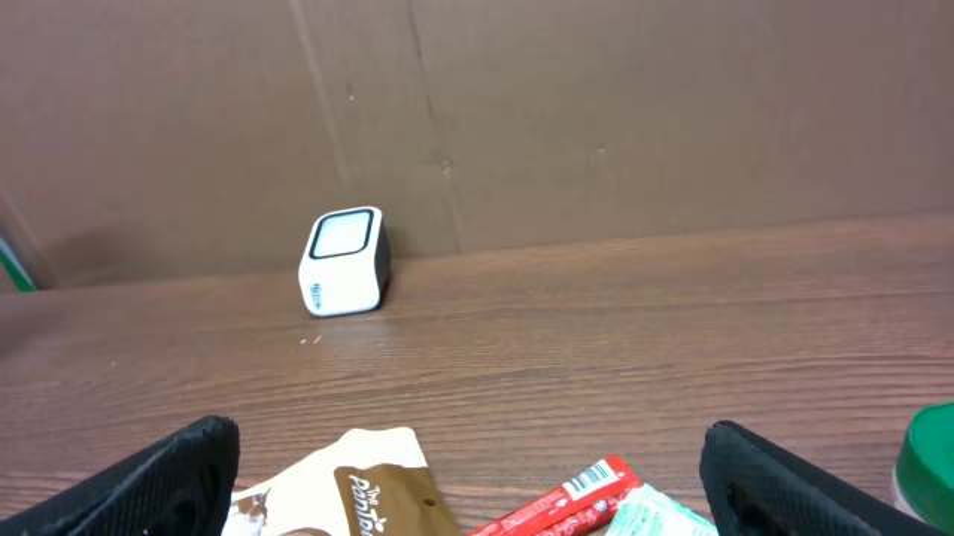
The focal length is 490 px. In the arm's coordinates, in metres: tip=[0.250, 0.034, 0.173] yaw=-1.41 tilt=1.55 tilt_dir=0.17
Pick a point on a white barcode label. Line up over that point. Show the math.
White barcode label: pixel (598, 477)
Going straight down, the gripper lands: below the image
Offset right in the image ≈ 0.044 m
Offset up in the image ≈ 0.136 m
Image right, in the arm's axes = (cos(yaw), sin(yaw)) = (cos(-1.41), sin(-1.41)) = (0.160, -0.987)
Image up, in the arm's axes = (-sin(yaw), cos(yaw)) = (0.987, 0.160)
Move = offset right × image right + offset up × image up = 0.044 × (0.160, -0.987) + 0.136 × (0.987, 0.160) = (0.141, -0.022) m
Target = tip + move = (0.250, 0.034) + (0.141, -0.022) = (0.391, 0.012) m
Length of the move = √(0.141² + (-0.022)²) = 0.143 m
Already lined up (within 0.02 m)? 0.143 ≥ 0.02, so no
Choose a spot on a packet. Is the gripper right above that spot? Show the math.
Packet: pixel (359, 490)
Going straight down, the gripper lands: below the image
Offset right in the image ≈ -0.097 m
Offset up in the image ≈ 0.127 m
Image right, in the arm's axes = (cos(yaw), sin(yaw)) = (cos(-1.41), sin(-1.41)) = (0.160, -0.987)
Image up, in the arm's axes = (-sin(yaw), cos(yaw)) = (0.987, 0.160)
Move = offset right × image right + offset up × image up = -0.097 × (0.160, -0.987) + 0.127 × (0.987, 0.160) = (0.110, 0.116) m
Target = tip + move = (0.250, 0.034) + (0.110, 0.116) = (0.360, 0.150) m
Length of the move = √(0.110² + 0.116²) = 0.160 m
Lined up (within 0.02 m)? 0.160 ≥ 0.02, so no
